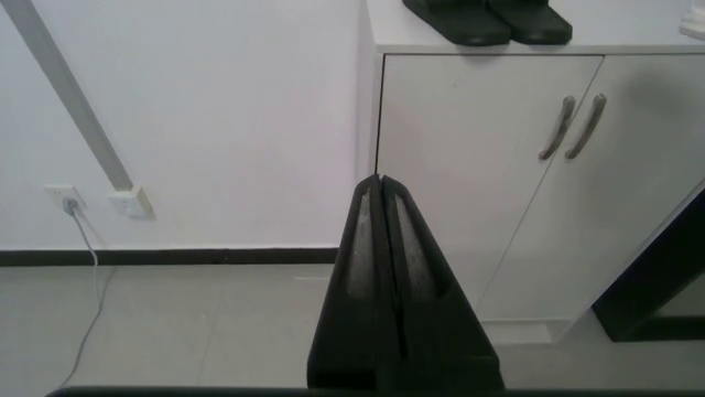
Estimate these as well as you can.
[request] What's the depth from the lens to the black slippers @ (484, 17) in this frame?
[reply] ~43.0 centimetres
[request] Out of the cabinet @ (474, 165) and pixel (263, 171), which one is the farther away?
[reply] Pixel (263, 171)
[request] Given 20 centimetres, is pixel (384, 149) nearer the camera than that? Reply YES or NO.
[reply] NO
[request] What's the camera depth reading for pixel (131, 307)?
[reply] ~107.3 centimetres
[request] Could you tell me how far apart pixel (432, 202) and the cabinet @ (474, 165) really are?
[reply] ~9.2 centimetres
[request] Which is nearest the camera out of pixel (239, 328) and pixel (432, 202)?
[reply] Pixel (432, 202)
